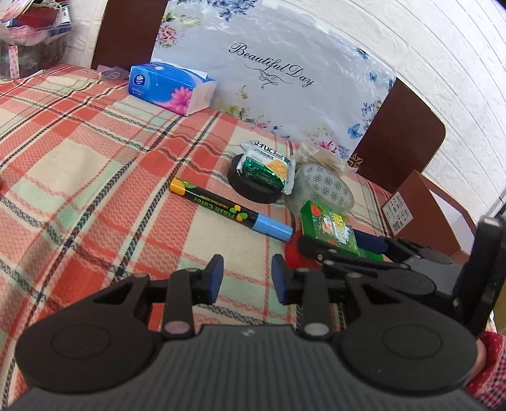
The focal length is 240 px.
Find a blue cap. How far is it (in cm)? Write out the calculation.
Location: (273, 227)
Edge pixels: (256, 221), (291, 236)
Span in pixels = sqrt((291 - 256)^2 + (236 - 221)^2) = 38 px
Actual span ≈ 4.1 cm
Depth = focal length * actual span / span in pixels = 240 * 4.1 / 38 = 25.9 cm
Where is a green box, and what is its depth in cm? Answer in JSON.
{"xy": [328, 229], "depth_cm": 23.8}
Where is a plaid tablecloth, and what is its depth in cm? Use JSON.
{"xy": [79, 164], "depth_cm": 20.6}
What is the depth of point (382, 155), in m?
0.476
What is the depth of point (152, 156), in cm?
26.0
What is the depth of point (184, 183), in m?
0.237
